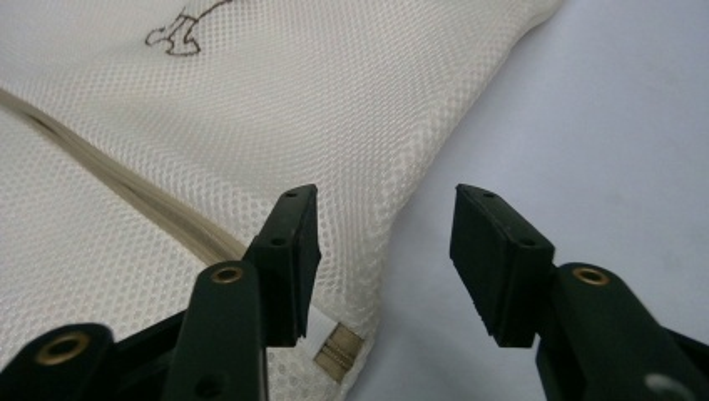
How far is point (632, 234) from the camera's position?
0.493 feet

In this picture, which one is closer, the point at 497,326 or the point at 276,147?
the point at 497,326

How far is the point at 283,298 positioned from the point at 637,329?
6.0cm

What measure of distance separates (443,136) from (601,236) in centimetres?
7.8

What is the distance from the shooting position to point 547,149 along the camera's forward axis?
0.173m

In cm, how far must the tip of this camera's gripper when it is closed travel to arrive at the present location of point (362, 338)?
4.9

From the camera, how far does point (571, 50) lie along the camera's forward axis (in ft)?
0.676

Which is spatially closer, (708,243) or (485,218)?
(485,218)

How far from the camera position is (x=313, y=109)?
7.46 inches

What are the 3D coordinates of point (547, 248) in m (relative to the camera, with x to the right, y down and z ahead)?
(0.038, 0.009, 0.071)

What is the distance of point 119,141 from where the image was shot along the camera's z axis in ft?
0.591

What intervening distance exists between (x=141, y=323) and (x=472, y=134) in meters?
0.166

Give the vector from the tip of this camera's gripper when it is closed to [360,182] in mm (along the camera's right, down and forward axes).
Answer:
(-6, -14, 41)

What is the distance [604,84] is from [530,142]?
0.061m

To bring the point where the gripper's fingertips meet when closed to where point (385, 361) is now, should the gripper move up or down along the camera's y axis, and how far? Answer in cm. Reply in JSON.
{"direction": "down", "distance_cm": 5.2}

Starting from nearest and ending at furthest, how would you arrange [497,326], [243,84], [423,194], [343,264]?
[497,326] < [343,264] < [423,194] < [243,84]

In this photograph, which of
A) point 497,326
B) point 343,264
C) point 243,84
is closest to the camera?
point 497,326

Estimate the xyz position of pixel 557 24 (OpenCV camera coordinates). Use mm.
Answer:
(123, -106, 218)

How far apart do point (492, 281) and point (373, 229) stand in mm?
50

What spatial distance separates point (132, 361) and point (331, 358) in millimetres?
80

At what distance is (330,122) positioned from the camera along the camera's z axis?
0.601ft

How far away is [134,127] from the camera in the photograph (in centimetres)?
18.6

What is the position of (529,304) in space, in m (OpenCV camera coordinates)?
(0.036, 0.022, 0.075)

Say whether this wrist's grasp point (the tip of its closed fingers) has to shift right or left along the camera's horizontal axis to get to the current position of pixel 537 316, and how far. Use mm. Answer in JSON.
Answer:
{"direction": "right", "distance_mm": 29}

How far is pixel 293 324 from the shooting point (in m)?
0.075

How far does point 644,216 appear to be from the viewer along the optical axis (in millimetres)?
154

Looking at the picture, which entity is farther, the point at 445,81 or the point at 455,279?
the point at 445,81
